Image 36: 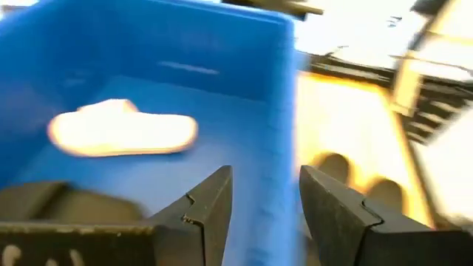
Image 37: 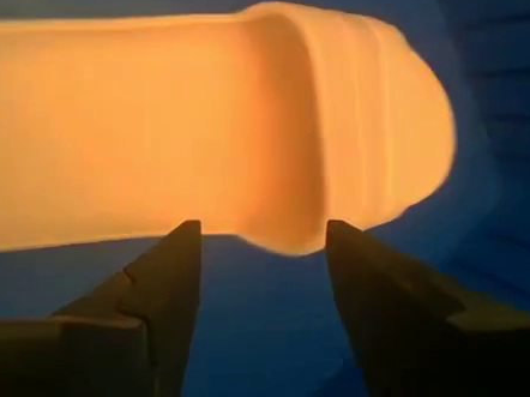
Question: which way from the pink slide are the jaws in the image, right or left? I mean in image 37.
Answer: right

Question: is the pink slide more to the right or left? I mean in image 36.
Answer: left

